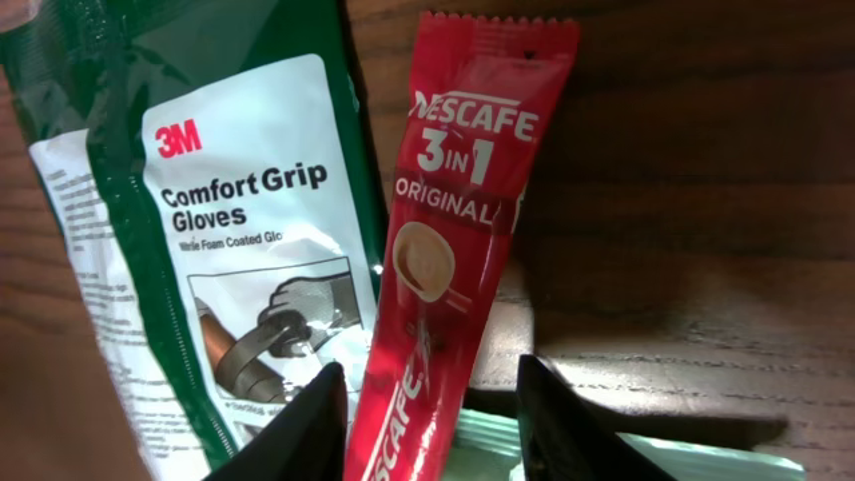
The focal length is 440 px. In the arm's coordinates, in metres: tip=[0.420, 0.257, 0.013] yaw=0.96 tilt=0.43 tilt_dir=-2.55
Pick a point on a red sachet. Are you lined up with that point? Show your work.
Red sachet: at (490, 64)
Where the gripper would land: (422, 397)
Gap right in the image ≈ 0.011 m
Gap up in the image ≈ 0.068 m
Image right, in the arm's axes = (cos(yaw), sin(yaw)) = (cos(0.96), sin(0.96)) = (0.574, 0.819)
Image up, in the arm's axes = (-sin(yaw), cos(yaw)) = (-0.819, 0.574)
Move = gap right * image right + gap up * image up = 0.011 * (0.574, 0.819) + 0.068 * (-0.819, 0.574) = (-0.049, 0.048) m
Target = tip + move = (0.420, 0.257) + (-0.049, 0.048) = (0.371, 0.305) m
Length of the move = sqrt((-0.049)^2 + 0.048^2) = 0.069 m
Lined up (within 0.02 m)? 0.069 >= 0.02, so no
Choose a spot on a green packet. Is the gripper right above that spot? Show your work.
Green packet: at (189, 106)
Where the gripper would land: (422, 397)
Gap right in the image ≈ -0.068 m
Gap up in the image ≈ 0.062 m
Image right, in the arm's axes = (cos(yaw), sin(yaw)) = (cos(0.96), sin(0.96)) = (0.574, 0.819)
Image up, in the arm's axes = (-sin(yaw), cos(yaw)) = (-0.819, 0.574)
Move = gap right * image right + gap up * image up = -0.068 * (0.574, 0.819) + 0.062 * (-0.819, 0.574) = (-0.090, -0.020) m
Target = tip + move = (0.420, 0.257) + (-0.090, -0.020) = (0.330, 0.237) m
Length of the move = sqrt((-0.090)^2 + (-0.020)^2) = 0.092 m
Lined up (within 0.02 m)? 0.092 >= 0.02, so no
